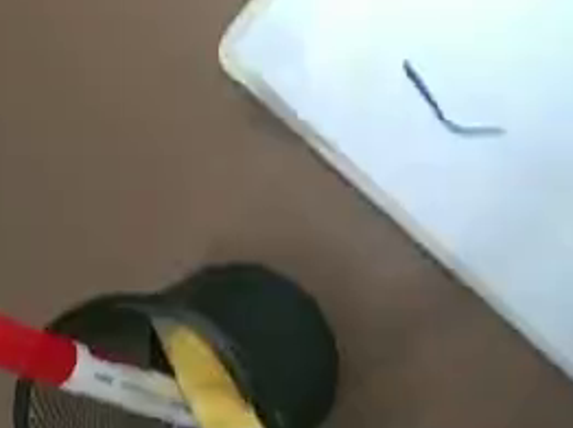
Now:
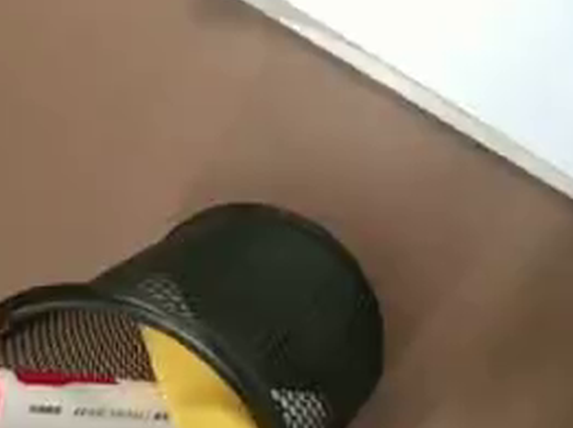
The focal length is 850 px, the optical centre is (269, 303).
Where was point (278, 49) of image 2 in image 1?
[300, 159]
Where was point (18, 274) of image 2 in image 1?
[62, 285]
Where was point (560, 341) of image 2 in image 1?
[465, 407]
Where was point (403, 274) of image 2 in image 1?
[360, 337]
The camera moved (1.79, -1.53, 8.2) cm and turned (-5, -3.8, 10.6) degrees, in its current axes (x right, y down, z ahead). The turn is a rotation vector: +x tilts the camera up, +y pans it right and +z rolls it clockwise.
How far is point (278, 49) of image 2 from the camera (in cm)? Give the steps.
Match in image 1: (300, 159)
Lens distortion: small
Corrected for the turn = (300, 159) rotated by (5, 3.8, -10.6) degrees = (323, 72)
Disparity in x = 323 - 278 = 45 px
Pixels from centre = 323 - 269 = 54 px
Depth = (focal length · move right - pixels from centre · move ahead) / disparity = (850 · 1.79 - 54 · 8.2) / 45 = (1521.5 - 442.8) / 45 = 1078.7 / 45 = 24.0 cm
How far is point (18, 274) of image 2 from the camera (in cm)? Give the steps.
Match in image 1: (62, 285)
Lens distortion: small
Corrected for the turn = (62, 285) rotated by (5, 3.8, -10.6) degrees = (113, 245)
Disparity in x = 113 - 18 = 95 px
Pixels from centre = 113 - 269 = -156 px
Depth = (focal length · move right - pixels from centre · move ahead) / disparity = (850 · 1.79 - (-156) · 8.2) / 95 = (1521.5 - (-1279.2)) / 95 = 2800.7 / 95 = 29.5 cm
